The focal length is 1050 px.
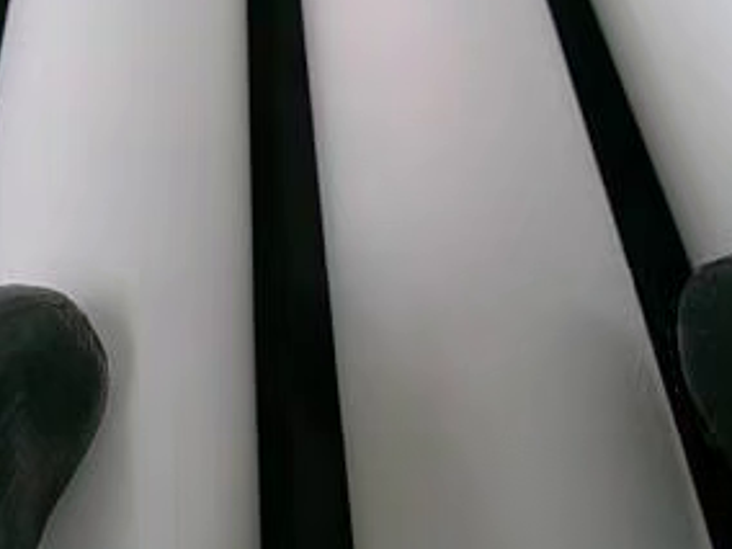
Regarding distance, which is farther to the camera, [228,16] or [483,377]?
[228,16]

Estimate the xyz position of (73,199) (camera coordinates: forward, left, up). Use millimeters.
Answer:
(118, 34, 9)

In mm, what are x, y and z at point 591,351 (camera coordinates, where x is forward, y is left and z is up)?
(108, -23, -8)

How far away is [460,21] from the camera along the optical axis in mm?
132

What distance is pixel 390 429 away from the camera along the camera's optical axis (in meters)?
0.105

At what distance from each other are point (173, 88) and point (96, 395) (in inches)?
1.85

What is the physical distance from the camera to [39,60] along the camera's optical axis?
131 mm

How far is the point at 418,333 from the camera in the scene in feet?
0.358

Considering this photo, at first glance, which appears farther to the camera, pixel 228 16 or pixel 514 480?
pixel 228 16

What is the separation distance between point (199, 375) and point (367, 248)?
0.023 m

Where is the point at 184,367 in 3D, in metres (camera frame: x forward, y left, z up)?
(0.111, 0.020, -0.010)

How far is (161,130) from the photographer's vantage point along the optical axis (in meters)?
0.127

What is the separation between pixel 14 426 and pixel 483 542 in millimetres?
43

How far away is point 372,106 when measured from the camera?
0.414 feet

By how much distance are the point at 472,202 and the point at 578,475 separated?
0.108ft

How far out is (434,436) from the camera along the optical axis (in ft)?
0.337

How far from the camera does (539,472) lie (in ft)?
0.328

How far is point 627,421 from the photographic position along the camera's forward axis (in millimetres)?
105

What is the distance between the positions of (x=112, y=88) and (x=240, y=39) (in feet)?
0.084

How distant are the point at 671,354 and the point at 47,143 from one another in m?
0.077
